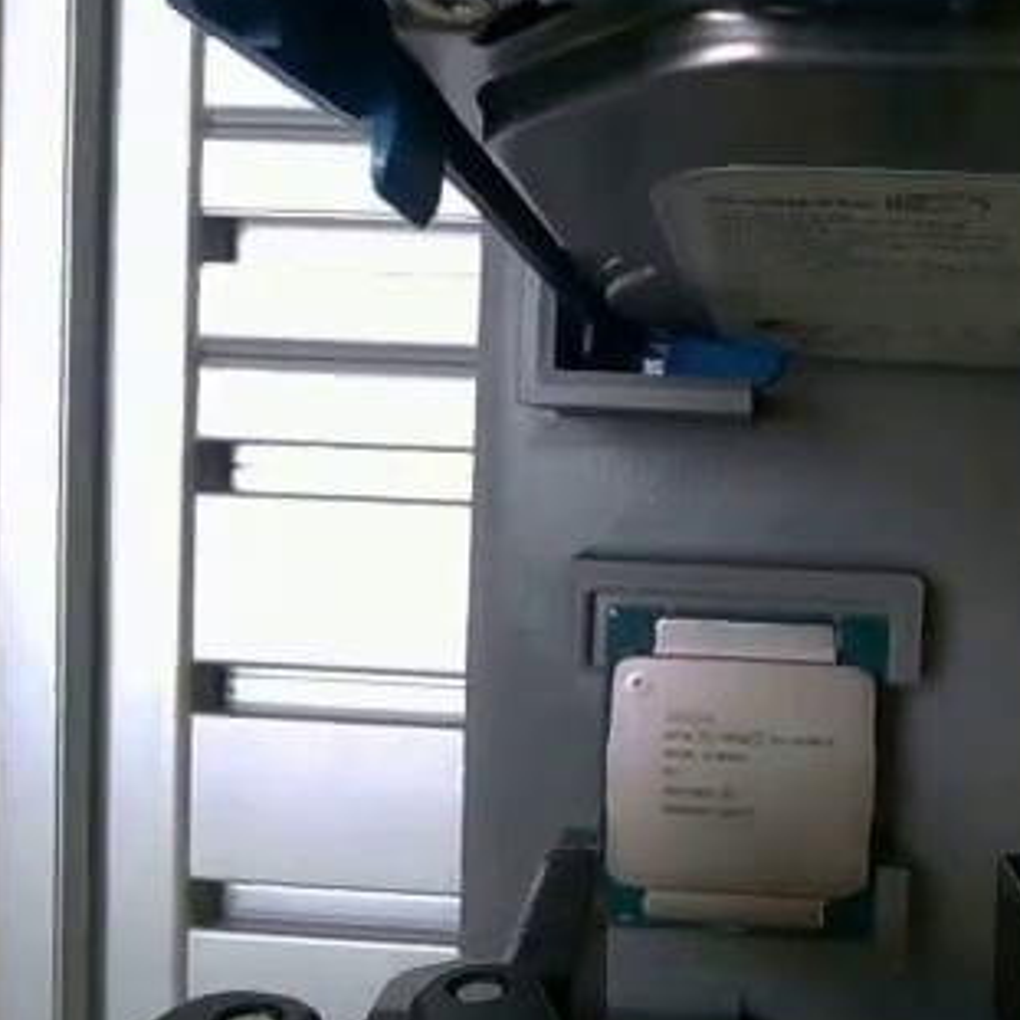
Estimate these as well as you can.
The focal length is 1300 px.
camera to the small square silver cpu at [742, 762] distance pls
around 7.8 inches
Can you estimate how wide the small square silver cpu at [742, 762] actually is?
around 1.6 inches
